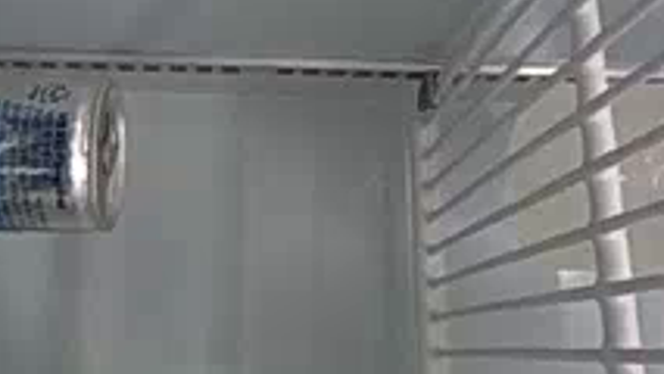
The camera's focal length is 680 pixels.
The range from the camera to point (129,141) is 14.6 inches.
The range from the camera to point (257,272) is 14.4 inches.
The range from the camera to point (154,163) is 14.5 inches.
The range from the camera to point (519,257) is 9.8 inches.
